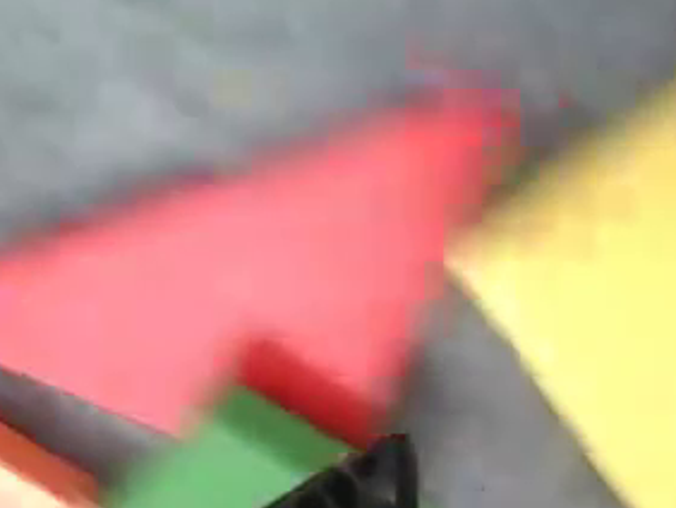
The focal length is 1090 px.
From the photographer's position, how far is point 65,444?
17.7cm

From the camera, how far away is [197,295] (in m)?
0.16

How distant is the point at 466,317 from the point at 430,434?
0.068 ft

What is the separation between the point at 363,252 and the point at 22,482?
0.208 ft

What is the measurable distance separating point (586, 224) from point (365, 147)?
0.03 meters

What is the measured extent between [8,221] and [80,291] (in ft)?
0.05

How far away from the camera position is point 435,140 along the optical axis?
0.15 metres

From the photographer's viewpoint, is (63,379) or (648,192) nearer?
(648,192)

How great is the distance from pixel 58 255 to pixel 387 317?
0.156ft

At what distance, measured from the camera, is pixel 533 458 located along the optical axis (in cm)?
16.6

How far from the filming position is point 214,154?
0.16 m

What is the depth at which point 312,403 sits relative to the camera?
16.4 centimetres

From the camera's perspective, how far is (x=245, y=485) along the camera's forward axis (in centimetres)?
15.6

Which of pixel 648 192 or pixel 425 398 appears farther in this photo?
pixel 425 398

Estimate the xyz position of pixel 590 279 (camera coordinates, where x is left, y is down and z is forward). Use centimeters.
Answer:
(-3.3, 0.3, 13.8)

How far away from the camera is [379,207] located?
0.15m

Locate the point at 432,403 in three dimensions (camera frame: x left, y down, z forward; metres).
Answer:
(-0.014, 0.023, 0.165)

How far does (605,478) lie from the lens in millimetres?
166

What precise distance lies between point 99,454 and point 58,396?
0.01m

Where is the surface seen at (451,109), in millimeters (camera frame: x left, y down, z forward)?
(-15, -20, 148)
